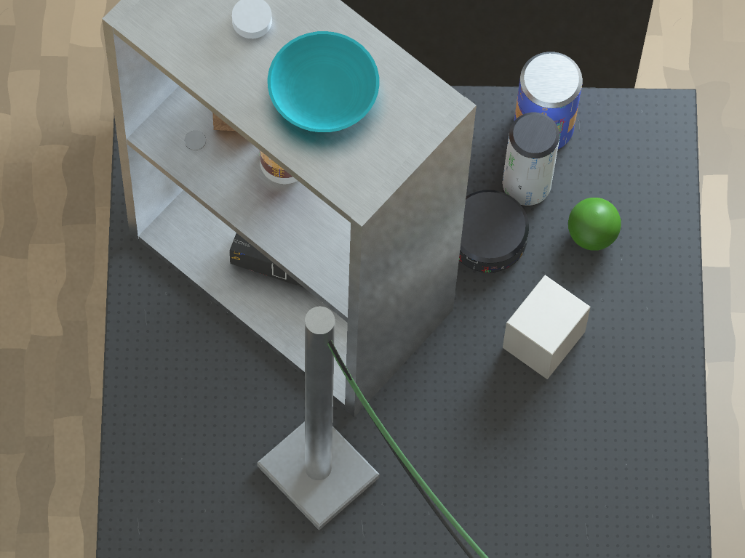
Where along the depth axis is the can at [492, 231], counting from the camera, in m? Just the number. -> 3.51
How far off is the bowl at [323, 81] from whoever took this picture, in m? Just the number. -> 3.04
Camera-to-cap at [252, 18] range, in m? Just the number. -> 3.05
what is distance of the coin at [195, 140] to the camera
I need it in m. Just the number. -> 3.29
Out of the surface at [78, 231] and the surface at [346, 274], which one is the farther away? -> surface at [78, 231]
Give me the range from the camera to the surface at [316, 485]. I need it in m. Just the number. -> 3.42
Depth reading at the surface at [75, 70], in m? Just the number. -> 4.60
